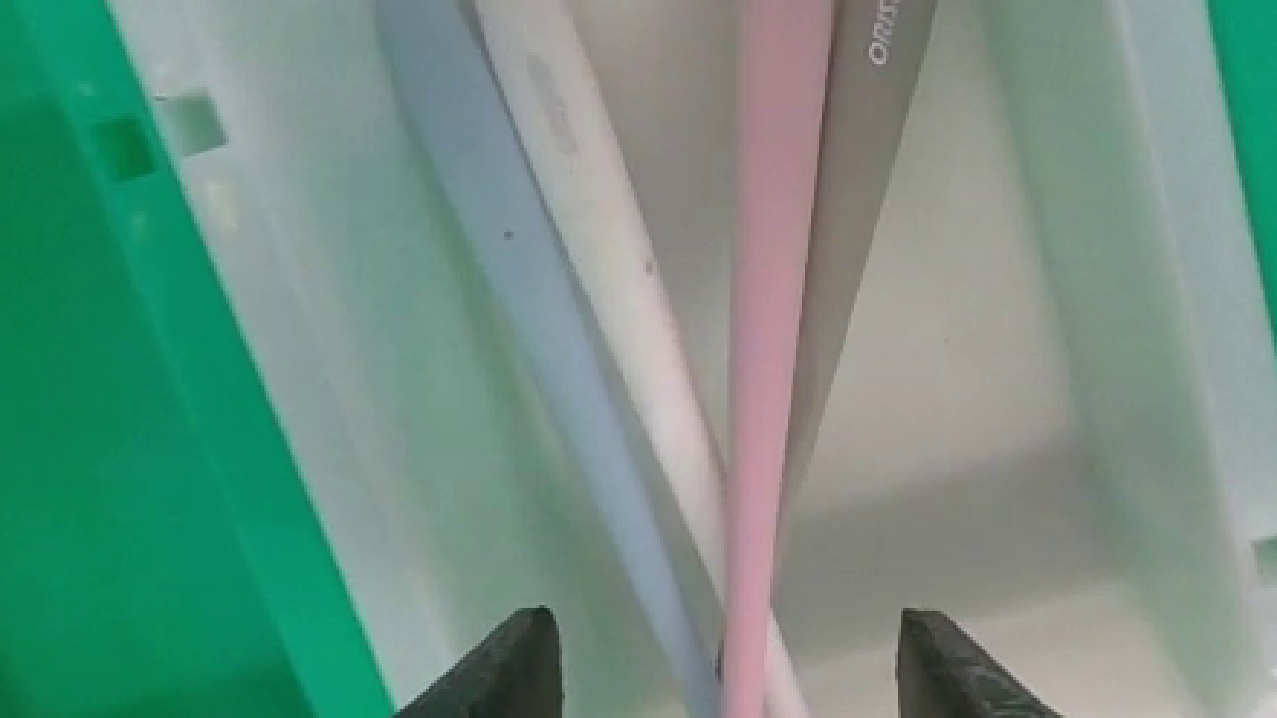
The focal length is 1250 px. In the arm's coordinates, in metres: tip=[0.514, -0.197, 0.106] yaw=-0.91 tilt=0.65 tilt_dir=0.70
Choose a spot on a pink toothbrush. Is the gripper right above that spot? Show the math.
Pink toothbrush: pixel (774, 363)
Spot straight below the gripper: (740, 540)
Gap right in the picture ≈ 0.005 m
Gap up in the picture ≈ 0.026 m
Picture right, in the arm's axes = (cos(yaw), sin(yaw)) = (cos(-0.91), sin(-0.91)) = (0.614, -0.790)
Picture up, in the arm's axes = (-sin(yaw), cos(yaw)) = (0.790, 0.614)
Move = gap right * picture right + gap up * picture up = 0.005 * (0.614, -0.790) + 0.026 * (0.790, 0.614) = (0.024, 0.012) m
New position = tip + move = (0.514, -0.197) + (0.024, 0.012) = (0.538, -0.185) m
Length of the move = sqrt(0.024^2 + 0.012^2) = 0.027 m
Lined up (within 0.02 m)? 0.027 >= 0.02, so no
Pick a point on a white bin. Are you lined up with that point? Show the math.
White bin: pixel (1017, 363)
Spot straight below the gripper: (740, 540)
Gap right in the picture ≈ 0.049 m
Gap up in the picture ≈ 0.022 m
Picture right, in the arm's axes = (cos(yaw), sin(yaw)) = (cos(-0.91), sin(-0.91)) = (0.614, -0.790)
Picture up, in the arm's axes = (-sin(yaw), cos(yaw)) = (0.790, 0.614)
Move = gap right * picture right + gap up * picture up = 0.049 * (0.614, -0.790) + 0.022 * (0.790, 0.614) = (0.047, -0.025) m
New position = tip + move = (0.514, -0.197) + (0.047, -0.025) = (0.561, -0.222) m
Length of the move = sqrt(0.047^2 + (-0.025)^2) = 0.053 m
Lined up (within 0.02 m)? 0.053 >= 0.02, so no
